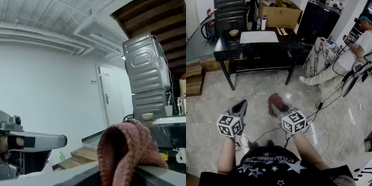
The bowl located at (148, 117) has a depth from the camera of 0.9 metres.
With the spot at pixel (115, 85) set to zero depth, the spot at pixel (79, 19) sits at -1.6 metres.
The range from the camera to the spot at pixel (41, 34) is 2.0 metres.
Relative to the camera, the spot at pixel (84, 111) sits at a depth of 2.7 metres.
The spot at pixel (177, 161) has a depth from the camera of 0.7 metres.
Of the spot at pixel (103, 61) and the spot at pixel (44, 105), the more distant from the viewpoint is the spot at pixel (103, 61).
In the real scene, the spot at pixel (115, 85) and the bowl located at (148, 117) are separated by 2.8 metres, point to point.
